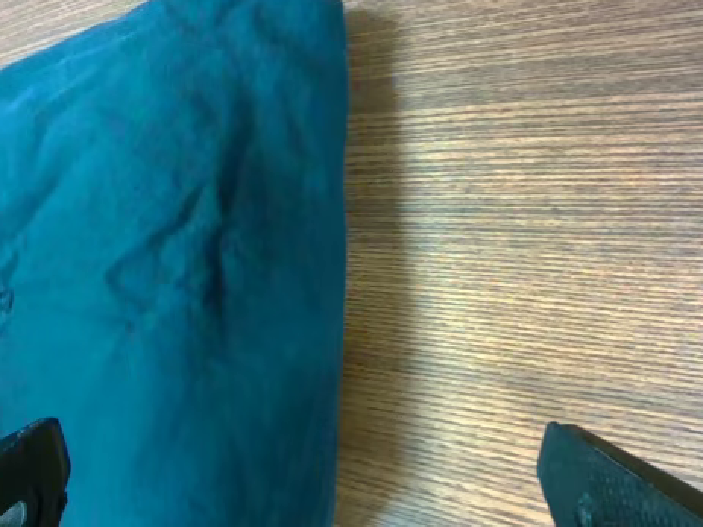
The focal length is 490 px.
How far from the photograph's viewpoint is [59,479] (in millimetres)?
87

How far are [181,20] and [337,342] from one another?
14.8 centimetres

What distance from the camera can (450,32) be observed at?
0.18m

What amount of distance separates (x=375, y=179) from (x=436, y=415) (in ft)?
0.30

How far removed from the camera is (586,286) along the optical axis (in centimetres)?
16.9

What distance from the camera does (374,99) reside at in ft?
0.64

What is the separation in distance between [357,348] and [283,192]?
69mm

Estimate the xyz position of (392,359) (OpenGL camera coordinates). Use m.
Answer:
(0.016, -0.037, -0.194)

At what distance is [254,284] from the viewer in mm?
187

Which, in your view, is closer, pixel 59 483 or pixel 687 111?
pixel 59 483

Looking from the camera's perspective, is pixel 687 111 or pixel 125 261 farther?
pixel 125 261

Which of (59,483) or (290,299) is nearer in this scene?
(59,483)

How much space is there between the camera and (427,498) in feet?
0.62

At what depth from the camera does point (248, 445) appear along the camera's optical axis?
18.1cm

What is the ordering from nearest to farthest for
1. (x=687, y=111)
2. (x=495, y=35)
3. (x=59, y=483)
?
(x=59, y=483) < (x=687, y=111) < (x=495, y=35)

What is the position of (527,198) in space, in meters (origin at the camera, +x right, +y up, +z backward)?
(0.060, 0.023, -0.175)

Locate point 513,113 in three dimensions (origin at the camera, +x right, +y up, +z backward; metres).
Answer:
(0.056, 0.052, -0.176)

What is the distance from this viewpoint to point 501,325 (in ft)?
0.59

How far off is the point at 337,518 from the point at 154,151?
0.17m

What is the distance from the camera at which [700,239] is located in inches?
6.20

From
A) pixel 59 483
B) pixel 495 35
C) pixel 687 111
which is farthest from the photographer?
pixel 495 35

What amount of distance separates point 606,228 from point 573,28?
2.67 inches

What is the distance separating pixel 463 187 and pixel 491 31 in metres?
0.06
